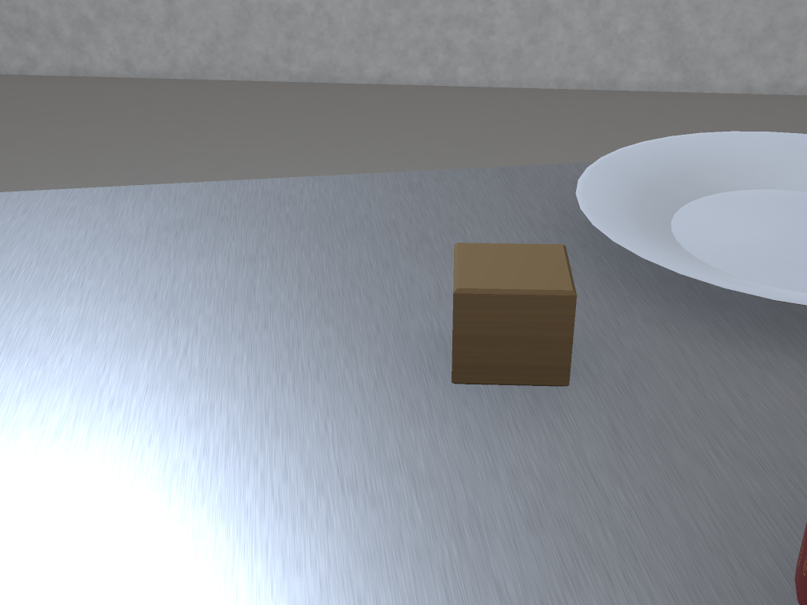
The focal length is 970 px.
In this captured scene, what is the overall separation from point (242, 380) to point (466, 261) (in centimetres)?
8.5

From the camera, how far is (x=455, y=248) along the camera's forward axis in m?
0.333

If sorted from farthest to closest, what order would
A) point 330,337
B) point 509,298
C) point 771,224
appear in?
point 771,224
point 330,337
point 509,298

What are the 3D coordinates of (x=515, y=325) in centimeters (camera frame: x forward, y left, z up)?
(30.9, -3.6, -0.7)

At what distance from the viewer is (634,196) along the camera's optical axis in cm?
43.9

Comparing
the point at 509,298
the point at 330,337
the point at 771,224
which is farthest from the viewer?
the point at 771,224

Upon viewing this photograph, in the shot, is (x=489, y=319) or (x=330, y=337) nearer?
(x=489, y=319)

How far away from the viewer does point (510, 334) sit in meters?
0.310

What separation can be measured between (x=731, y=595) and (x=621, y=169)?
258 mm

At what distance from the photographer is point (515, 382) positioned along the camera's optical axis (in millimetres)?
319

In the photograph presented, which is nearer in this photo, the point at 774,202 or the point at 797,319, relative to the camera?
the point at 797,319

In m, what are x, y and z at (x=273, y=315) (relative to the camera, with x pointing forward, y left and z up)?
(0.365, 0.049, -0.005)

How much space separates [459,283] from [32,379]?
0.147m

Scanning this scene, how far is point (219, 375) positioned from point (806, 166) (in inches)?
12.25

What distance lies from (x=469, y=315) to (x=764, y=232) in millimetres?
179

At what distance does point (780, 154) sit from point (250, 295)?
0.277m

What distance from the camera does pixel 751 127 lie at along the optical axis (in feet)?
10.748

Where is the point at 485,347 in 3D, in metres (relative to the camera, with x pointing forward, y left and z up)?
(0.313, -0.027, -0.015)

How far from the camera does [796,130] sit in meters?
3.242

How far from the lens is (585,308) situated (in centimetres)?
36.8

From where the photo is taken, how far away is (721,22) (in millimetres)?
3529

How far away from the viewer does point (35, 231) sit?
437 mm

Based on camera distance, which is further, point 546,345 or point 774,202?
point 774,202
